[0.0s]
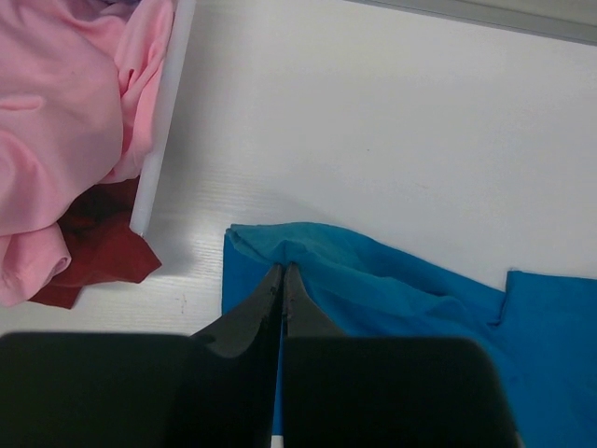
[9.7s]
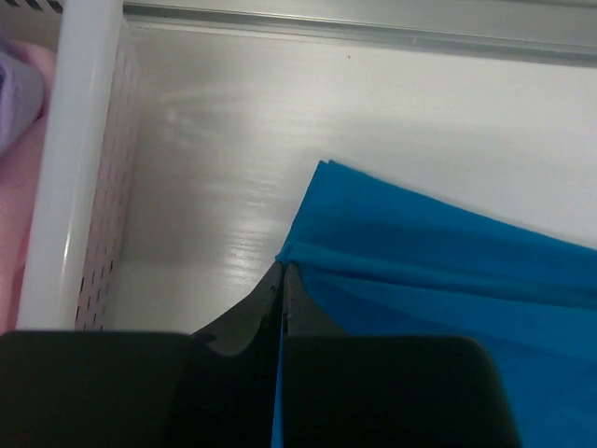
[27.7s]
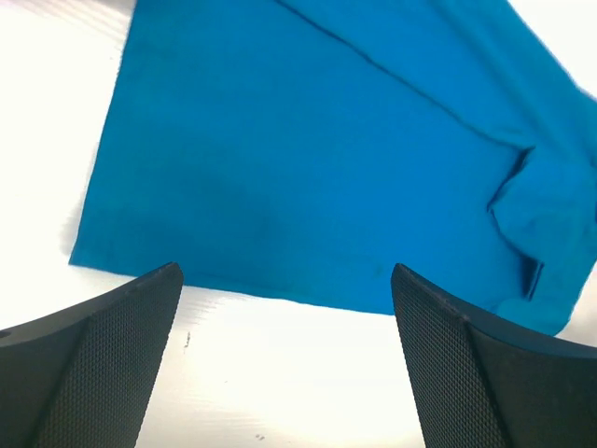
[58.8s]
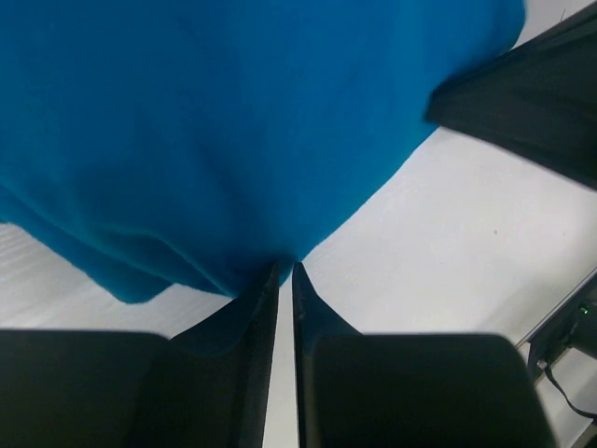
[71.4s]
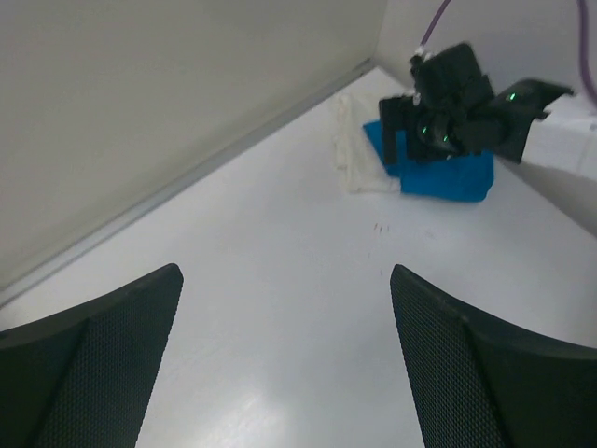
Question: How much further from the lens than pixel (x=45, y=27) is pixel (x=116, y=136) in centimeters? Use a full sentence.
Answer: The depth offset of pixel (x=116, y=136) relative to pixel (x=45, y=27) is 16.4 centimeters.

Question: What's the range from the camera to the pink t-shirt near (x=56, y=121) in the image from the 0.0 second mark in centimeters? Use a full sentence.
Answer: The camera's distance to the pink t-shirt near (x=56, y=121) in the image from the 0.0 second mark comes out to 21.1 centimeters.

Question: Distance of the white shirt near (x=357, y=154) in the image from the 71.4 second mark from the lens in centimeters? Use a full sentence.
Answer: Relative to the camera, the white shirt near (x=357, y=154) in the image from the 71.4 second mark sits at a depth of 70.4 centimeters.

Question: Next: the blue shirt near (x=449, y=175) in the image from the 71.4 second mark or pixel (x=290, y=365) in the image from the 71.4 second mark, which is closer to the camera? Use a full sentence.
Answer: For the blue shirt near (x=449, y=175) in the image from the 71.4 second mark versus pixel (x=290, y=365) in the image from the 71.4 second mark, closer to the camera is pixel (x=290, y=365) in the image from the 71.4 second mark.

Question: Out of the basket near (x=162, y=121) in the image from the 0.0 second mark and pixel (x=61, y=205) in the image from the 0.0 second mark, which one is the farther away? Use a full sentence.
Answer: Comparing pixel (x=61, y=205) in the image from the 0.0 second mark and the basket near (x=162, y=121) in the image from the 0.0 second mark, the more distant object is the basket near (x=162, y=121) in the image from the 0.0 second mark.

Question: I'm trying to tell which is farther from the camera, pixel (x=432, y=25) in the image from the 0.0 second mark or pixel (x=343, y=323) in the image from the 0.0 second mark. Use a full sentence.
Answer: Measured from the camera, the farther of pixel (x=432, y=25) in the image from the 0.0 second mark and pixel (x=343, y=323) in the image from the 0.0 second mark is pixel (x=432, y=25) in the image from the 0.0 second mark.

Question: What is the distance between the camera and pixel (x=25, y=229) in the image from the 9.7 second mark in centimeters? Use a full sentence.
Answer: Pixel (x=25, y=229) in the image from the 9.7 second mark lies at roughly 9.2 centimeters from the camera.

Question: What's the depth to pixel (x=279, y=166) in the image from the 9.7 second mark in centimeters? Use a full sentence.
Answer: The z-distance from the camera to pixel (x=279, y=166) in the image from the 9.7 second mark is 19.0 centimeters.

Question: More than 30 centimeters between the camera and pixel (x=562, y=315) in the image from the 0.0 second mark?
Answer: Yes.

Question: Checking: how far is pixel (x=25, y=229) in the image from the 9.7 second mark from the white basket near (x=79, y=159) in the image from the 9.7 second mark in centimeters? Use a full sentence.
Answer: The straight-line distance between pixel (x=25, y=229) in the image from the 9.7 second mark and the white basket near (x=79, y=159) in the image from the 9.7 second mark is 2.4 centimeters.

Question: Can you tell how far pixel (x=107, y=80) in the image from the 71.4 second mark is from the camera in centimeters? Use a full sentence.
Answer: Measured from the camera, pixel (x=107, y=80) in the image from the 71.4 second mark is 47.8 centimeters away.

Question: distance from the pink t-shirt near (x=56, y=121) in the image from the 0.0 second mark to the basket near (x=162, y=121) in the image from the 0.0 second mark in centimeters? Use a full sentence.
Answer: The 3D distance between the pink t-shirt near (x=56, y=121) in the image from the 0.0 second mark and the basket near (x=162, y=121) in the image from the 0.0 second mark comes to 8.1 centimeters.

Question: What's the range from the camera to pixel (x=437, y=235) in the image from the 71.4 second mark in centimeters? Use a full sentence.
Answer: Pixel (x=437, y=235) in the image from the 71.4 second mark lies at roughly 66.5 centimeters from the camera.

